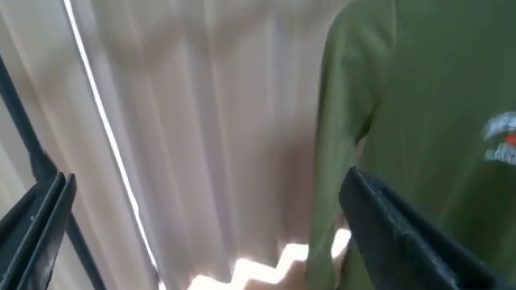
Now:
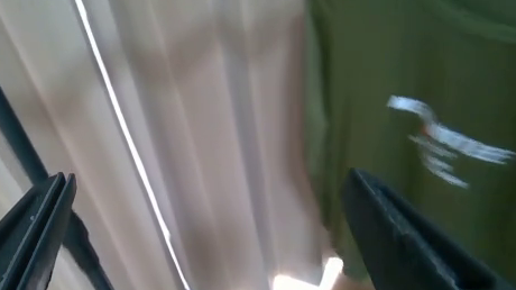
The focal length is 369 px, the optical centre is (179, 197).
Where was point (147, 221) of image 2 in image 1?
[118, 195]
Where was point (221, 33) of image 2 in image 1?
[186, 31]
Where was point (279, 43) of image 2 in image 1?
[236, 43]
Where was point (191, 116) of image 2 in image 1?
[159, 101]
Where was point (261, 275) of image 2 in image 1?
[223, 258]
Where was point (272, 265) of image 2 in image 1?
[232, 250]
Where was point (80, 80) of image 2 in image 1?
[63, 63]
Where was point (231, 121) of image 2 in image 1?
[194, 109]
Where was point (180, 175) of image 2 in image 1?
[148, 154]
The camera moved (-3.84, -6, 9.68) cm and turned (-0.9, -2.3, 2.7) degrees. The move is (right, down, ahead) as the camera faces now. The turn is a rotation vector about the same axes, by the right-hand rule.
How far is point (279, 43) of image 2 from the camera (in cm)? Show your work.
Same point in image 1: (236, 43)
Lens distortion: small
Corrected for the turn = (236, 43) rotated by (0.9, 2.3, -2.7) degrees = (244, 32)
Disparity in x = 244 − 279 = -35 px
Pixels from centre = 244 − 179 = 65 px
Depth = (focal length × move right − pixels from centre × move ahead) ÷ disparity = (369 × (-3.84) − 65 × 9.68) ÷ (-35) = (-1416.96 − 629.2) ÷ (-35) = -2046.16 ÷ (-35) = 58.5 cm
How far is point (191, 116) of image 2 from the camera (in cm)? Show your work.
Same point in image 1: (159, 101)
Lens distortion: small
Corrected for the turn = (159, 101) rotated by (0.9, 2.3, -2.7) degrees = (169, 96)
Disparity in x = 169 − 191 = -22 px
Pixels from centre = 169 − 179 = -10 px
Depth = (focal length × move right − pixels from centre × move ahead) ÷ disparity = (369 × (-3.84) − (-10) × 9.68) ÷ (-22) = (-1416.96 − (-96.8)) ÷ (-22) = -1320.16 ÷ (-22) = 60.0 cm
